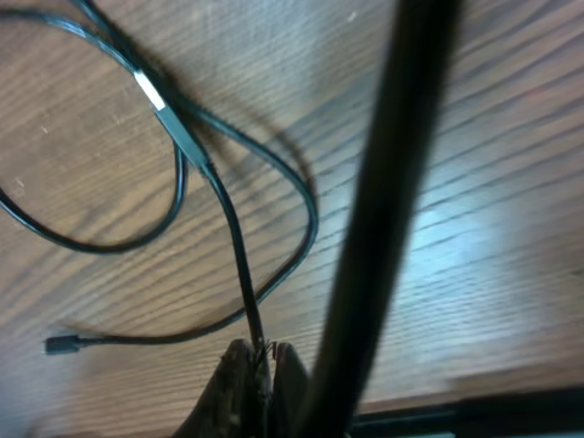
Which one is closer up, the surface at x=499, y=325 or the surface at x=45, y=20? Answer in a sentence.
Between the surface at x=499, y=325 and the surface at x=45, y=20, the one that comes first in depth is the surface at x=45, y=20.
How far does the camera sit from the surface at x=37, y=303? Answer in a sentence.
Relative to the camera, the surface at x=37, y=303 sits at a depth of 27 centimeters.
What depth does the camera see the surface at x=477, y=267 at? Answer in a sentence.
The surface at x=477, y=267 sits 20 centimeters from the camera.
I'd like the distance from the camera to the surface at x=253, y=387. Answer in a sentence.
The image puts the surface at x=253, y=387 at a depth of 7 centimeters.
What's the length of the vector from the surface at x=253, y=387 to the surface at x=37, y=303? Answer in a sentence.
The actual distance between the surface at x=253, y=387 and the surface at x=37, y=303 is close to 26 centimeters.
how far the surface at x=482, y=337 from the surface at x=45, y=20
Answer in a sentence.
distance from the surface at x=482, y=337 to the surface at x=45, y=20 is roughly 27 centimeters
